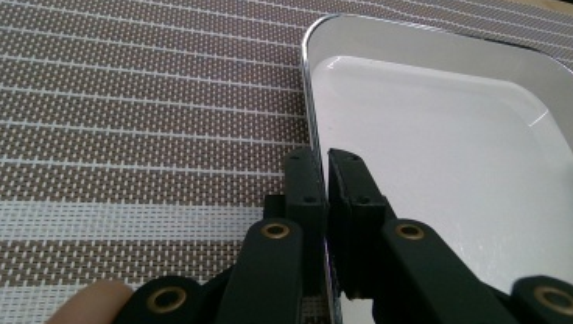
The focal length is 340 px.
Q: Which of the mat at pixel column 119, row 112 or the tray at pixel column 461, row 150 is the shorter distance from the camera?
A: The mat is closer.
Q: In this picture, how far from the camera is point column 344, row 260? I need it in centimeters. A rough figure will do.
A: It's about 8 cm away.
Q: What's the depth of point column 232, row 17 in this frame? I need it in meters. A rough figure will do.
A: About 0.15 m.
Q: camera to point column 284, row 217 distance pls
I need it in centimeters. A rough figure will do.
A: Close to 8 cm.
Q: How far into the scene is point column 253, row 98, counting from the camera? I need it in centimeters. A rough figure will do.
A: Maybe 13 cm.
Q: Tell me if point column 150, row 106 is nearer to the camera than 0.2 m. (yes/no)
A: yes
